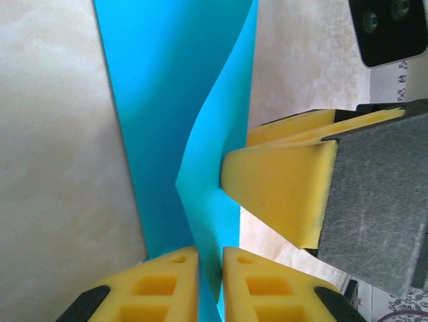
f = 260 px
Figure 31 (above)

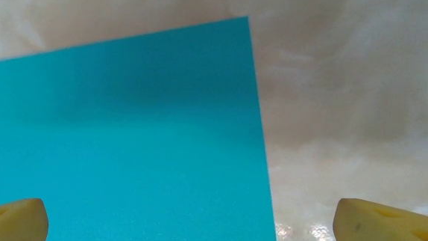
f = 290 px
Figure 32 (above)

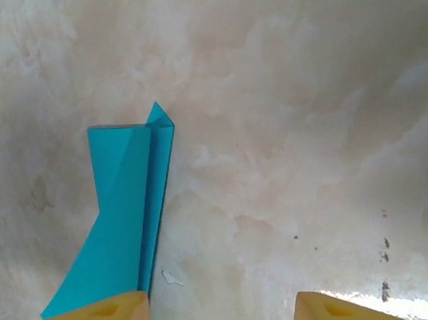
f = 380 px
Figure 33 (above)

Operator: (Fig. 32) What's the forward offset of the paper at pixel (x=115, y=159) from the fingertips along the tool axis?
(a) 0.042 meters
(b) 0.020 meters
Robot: (a) 0.042 meters
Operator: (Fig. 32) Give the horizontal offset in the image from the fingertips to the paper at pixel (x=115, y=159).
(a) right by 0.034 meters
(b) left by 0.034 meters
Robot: (b) left by 0.034 meters
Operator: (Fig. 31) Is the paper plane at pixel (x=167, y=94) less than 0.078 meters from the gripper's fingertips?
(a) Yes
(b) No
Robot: (a) Yes
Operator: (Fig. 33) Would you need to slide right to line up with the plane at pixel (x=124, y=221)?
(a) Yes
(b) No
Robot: (b) No
